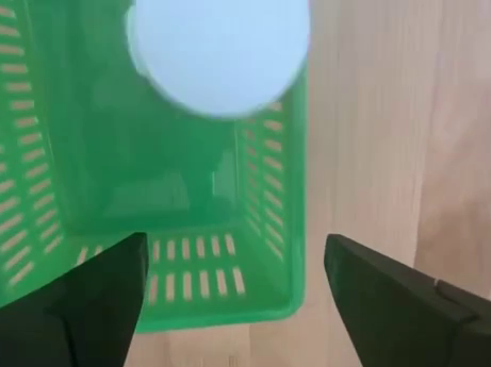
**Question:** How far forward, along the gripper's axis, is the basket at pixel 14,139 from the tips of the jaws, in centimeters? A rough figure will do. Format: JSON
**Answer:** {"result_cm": 4}

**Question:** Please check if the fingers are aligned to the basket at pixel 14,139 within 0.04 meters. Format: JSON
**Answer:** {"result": false}

